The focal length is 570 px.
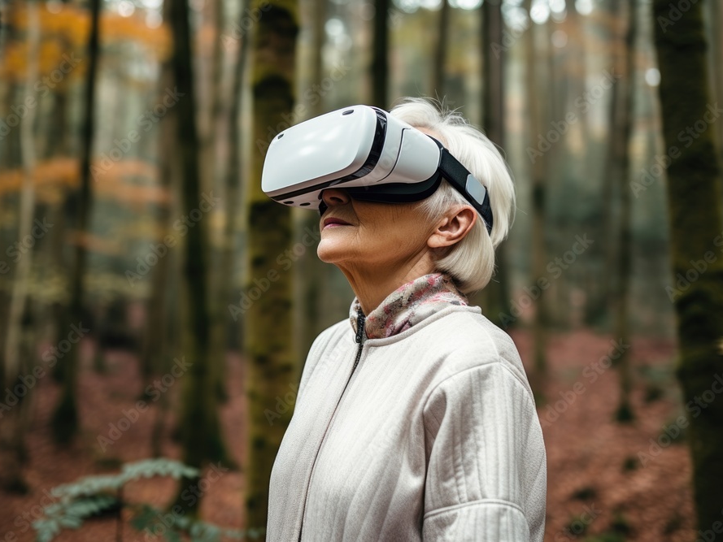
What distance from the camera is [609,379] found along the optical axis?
37.9 feet

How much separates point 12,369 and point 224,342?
3.21m

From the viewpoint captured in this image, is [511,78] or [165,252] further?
[511,78]

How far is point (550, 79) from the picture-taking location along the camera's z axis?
592 inches

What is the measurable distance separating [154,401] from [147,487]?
3.05 m

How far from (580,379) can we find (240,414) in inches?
266

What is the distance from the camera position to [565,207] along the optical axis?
54.9 feet

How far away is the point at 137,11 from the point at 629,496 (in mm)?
11381

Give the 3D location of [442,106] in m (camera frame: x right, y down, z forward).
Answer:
(0.24, -0.50, 1.73)

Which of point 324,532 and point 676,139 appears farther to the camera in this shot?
point 676,139

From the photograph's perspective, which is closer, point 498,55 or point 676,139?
point 676,139

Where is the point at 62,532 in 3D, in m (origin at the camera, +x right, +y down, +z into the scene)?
(-2.93, 2.56, 5.52)

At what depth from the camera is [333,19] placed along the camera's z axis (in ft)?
64.0

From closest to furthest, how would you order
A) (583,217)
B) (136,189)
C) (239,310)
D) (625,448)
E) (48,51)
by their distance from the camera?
(625,448) → (48,51) → (136,189) → (239,310) → (583,217)

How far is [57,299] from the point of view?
435 inches

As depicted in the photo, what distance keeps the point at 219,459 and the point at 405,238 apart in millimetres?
7802

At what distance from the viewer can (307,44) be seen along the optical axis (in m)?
16.3

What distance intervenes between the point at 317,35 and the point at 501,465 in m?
9.32

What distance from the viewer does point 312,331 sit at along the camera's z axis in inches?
340

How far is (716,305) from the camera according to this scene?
2873mm

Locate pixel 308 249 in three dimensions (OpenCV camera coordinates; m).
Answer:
(-0.85, -0.35, 9.14)

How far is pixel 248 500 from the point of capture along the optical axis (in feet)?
10.8

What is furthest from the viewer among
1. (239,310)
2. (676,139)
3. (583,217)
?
(583,217)
